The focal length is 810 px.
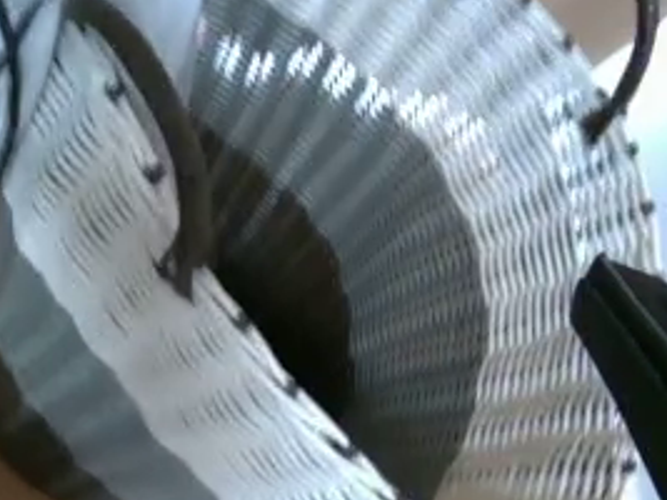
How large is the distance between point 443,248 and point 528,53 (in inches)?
6.50

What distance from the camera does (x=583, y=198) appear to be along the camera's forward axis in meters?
0.55

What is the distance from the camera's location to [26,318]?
1.554 ft

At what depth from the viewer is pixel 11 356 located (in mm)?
520

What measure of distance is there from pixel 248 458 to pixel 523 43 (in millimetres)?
313

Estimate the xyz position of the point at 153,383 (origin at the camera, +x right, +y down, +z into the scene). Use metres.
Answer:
(-0.094, 0.070, 0.415)

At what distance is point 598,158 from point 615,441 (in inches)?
7.10

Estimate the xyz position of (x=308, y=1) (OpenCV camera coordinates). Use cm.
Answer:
(-2.1, -18.6, 63.2)

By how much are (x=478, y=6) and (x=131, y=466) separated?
369 millimetres

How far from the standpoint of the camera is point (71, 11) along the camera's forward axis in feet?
1.04

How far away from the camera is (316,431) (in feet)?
1.13

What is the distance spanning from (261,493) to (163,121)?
206 millimetres

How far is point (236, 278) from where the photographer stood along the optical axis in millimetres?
808

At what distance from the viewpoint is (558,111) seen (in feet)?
1.77

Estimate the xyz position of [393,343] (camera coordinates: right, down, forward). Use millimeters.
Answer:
(48, 79, 686)

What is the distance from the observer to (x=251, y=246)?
79.5cm

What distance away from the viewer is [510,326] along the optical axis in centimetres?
58.7
